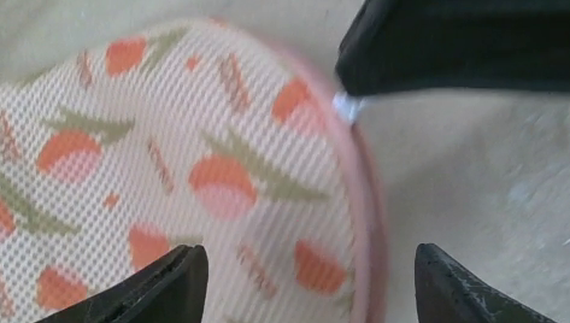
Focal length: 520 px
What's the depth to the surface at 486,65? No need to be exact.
About 13 centimetres.
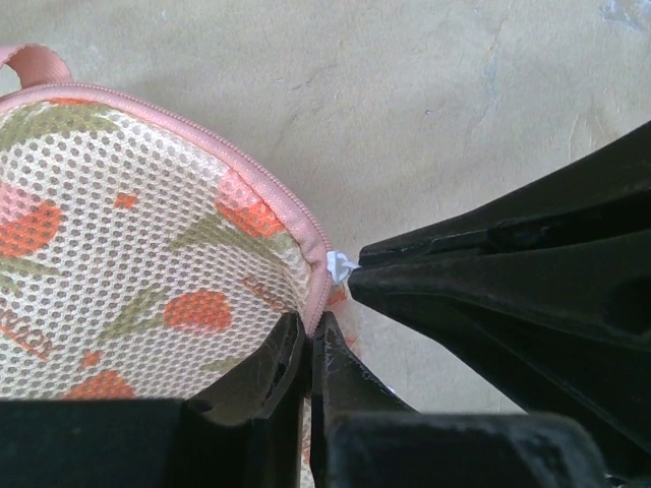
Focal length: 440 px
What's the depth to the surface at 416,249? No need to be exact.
About 10 centimetres.
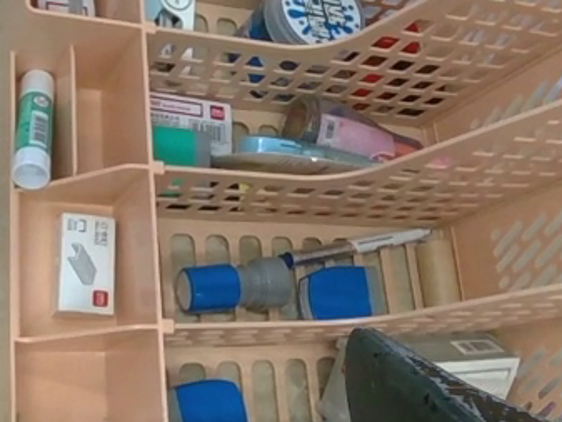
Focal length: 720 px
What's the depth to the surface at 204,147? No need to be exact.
About 45 centimetres.
